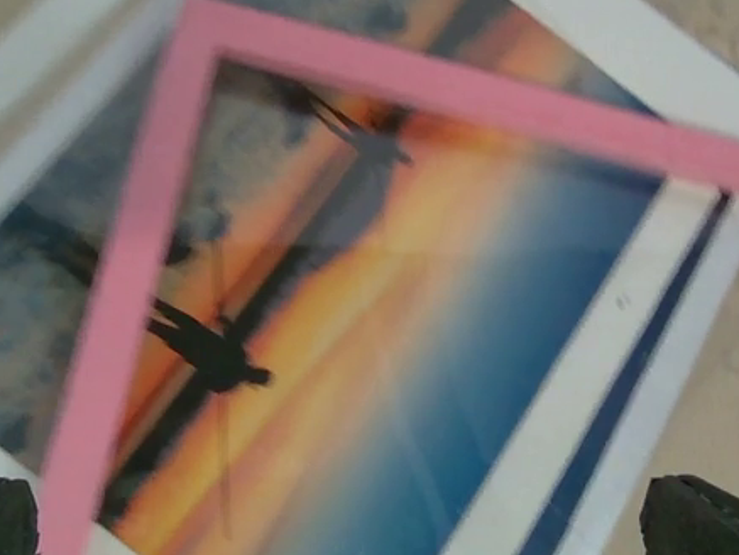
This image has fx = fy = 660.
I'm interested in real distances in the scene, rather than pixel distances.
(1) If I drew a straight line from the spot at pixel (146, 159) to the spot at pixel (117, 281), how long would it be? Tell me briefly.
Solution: Just about 0.051 metres.
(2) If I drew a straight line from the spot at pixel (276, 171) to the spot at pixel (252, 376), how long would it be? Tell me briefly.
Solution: Just about 0.090 metres.
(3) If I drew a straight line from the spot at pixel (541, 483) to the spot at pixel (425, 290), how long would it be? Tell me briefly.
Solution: Just about 0.094 metres.
